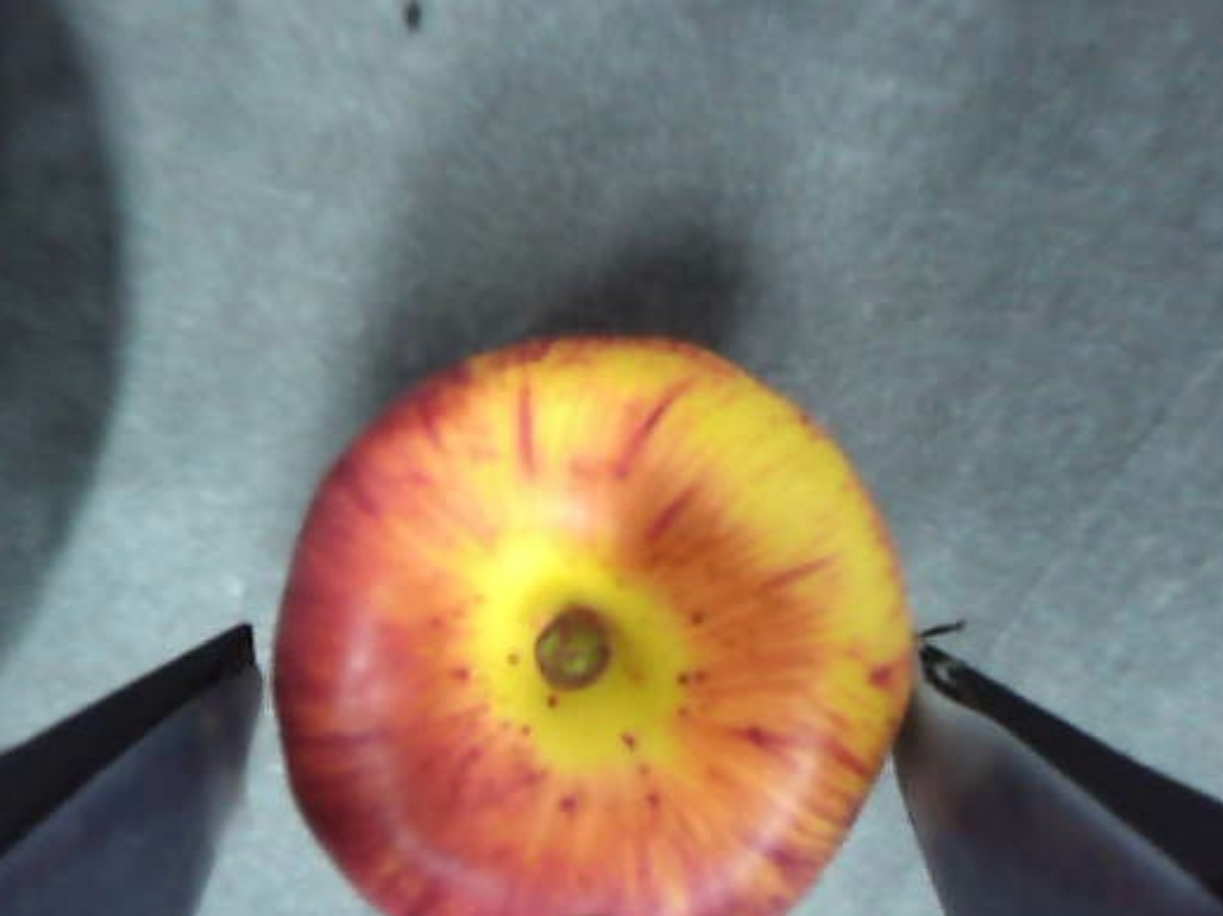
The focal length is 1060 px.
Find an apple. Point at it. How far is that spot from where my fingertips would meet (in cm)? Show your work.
Where the fingertips would meet: pixel (577, 655), depth ~ 13.4 cm
Apple: pixel (598, 652), depth ~ 10.4 cm
Ahead = object depth - fingertip depth = 10.4 - 13.4 = -3.0 cm
Right of the fingertips ~ 0.2 cm
Down from the fingertips ~ -0.6 cm
Distance = sqrt(ahead**2 + right**2 + down**2) = sqrt((-3.0)**2 + 0.2**2 + (-0.6)**2) = 3.1 cm
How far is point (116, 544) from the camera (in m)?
0.165
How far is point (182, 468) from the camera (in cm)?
16.4
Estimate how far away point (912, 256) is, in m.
0.164
